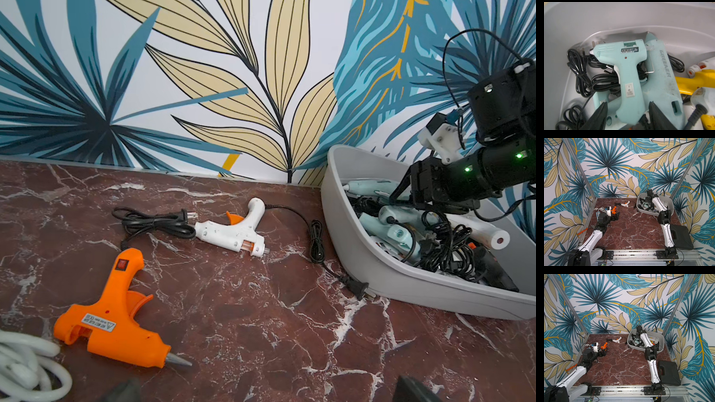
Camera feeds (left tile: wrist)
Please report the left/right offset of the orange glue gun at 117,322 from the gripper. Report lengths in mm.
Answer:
144 mm to the left
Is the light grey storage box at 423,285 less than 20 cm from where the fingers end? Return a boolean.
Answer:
false
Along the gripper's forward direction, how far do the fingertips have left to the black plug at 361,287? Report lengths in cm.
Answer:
about 27 cm
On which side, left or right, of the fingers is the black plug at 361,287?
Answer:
right
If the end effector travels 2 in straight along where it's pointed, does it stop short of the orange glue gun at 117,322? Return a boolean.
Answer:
true
